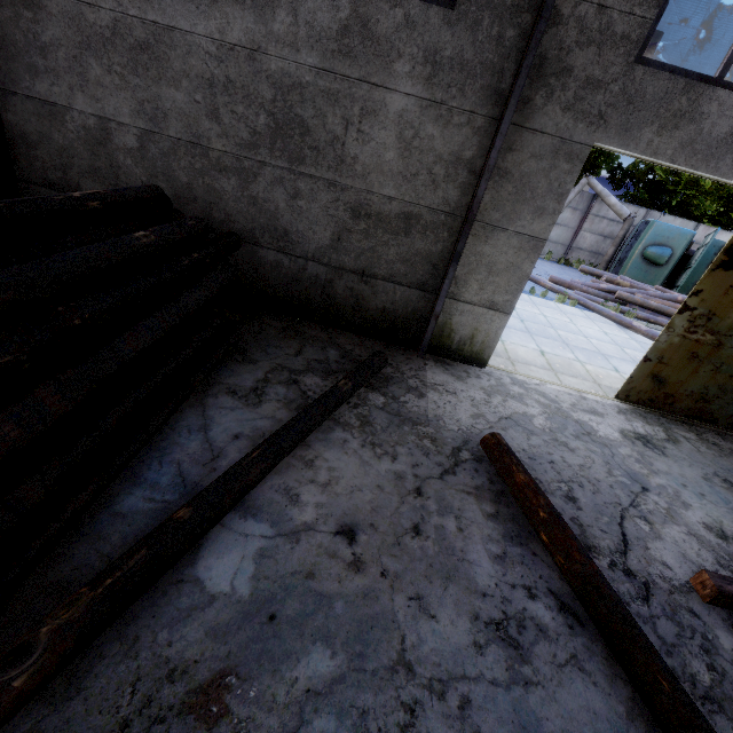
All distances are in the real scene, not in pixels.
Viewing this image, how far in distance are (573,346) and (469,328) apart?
185 inches

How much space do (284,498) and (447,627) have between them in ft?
5.99

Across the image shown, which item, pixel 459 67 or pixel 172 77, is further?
pixel 172 77

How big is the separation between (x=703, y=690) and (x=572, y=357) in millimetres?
7029

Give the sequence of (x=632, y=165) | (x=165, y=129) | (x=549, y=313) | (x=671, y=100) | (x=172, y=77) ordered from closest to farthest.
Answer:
(x=671, y=100) → (x=172, y=77) → (x=165, y=129) → (x=549, y=313) → (x=632, y=165)

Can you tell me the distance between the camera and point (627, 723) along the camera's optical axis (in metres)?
2.76

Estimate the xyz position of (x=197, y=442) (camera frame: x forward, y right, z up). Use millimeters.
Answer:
(4020, -1853, -835)

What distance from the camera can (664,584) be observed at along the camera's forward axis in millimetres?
3904

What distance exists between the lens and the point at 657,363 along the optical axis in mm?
6930

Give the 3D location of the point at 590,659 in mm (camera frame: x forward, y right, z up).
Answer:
(3088, 1887, -2465)

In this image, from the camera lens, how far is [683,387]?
23.3 ft

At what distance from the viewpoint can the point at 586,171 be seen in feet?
81.8

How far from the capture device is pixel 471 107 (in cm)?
515

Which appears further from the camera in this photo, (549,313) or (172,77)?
(549,313)

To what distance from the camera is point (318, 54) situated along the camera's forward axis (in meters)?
5.06

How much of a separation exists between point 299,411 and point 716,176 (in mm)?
6750

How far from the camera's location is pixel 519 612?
10.8 ft

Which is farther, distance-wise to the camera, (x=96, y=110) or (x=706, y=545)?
(x=96, y=110)

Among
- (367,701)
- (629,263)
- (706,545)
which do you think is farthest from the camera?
(629,263)

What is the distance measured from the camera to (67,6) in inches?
201

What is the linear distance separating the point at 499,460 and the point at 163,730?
12.7 feet

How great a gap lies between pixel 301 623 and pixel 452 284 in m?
5.36

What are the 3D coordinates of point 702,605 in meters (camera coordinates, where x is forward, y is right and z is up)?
(3.80, 3.48, -2.48)
